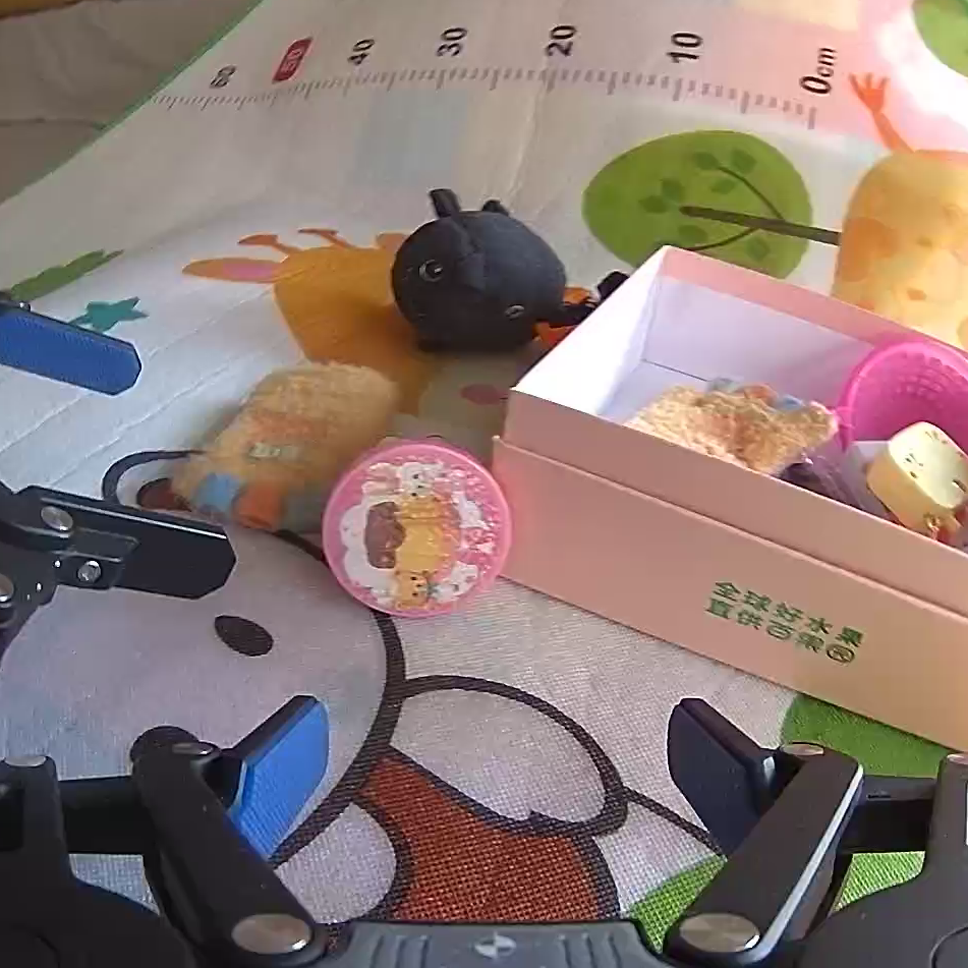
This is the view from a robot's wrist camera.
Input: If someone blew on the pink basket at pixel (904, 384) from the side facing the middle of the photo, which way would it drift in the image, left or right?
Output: right
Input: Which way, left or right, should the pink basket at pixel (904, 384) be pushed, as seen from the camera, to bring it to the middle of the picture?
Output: left
